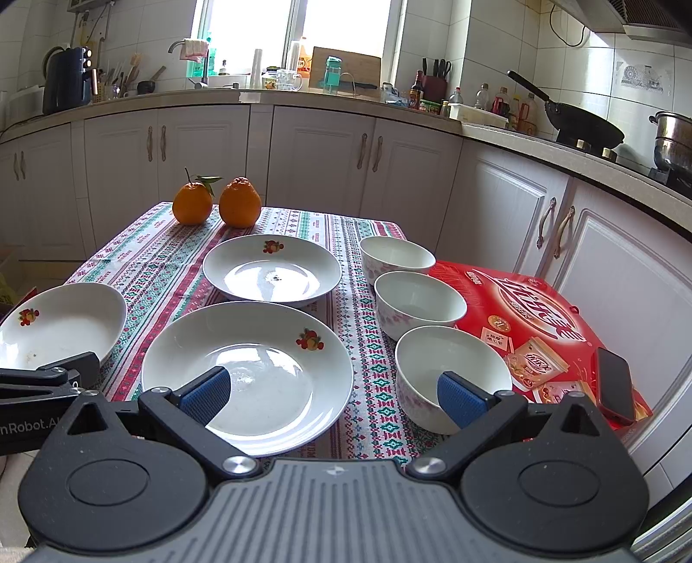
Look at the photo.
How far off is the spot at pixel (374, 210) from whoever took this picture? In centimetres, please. 128.2cm
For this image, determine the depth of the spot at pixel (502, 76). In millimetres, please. 1146mm
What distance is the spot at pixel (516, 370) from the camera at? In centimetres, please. 36.6cm
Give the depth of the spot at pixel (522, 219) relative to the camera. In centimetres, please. 81.1cm
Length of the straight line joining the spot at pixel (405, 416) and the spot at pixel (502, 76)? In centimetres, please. 165.9cm
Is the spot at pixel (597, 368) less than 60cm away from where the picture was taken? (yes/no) yes
